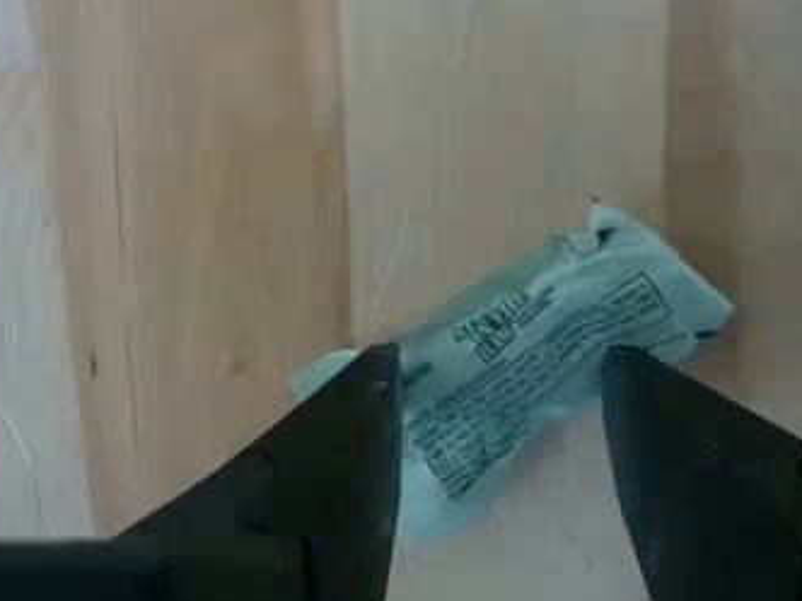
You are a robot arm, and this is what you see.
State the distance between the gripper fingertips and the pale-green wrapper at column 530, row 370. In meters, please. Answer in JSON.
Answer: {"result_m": 0.004}
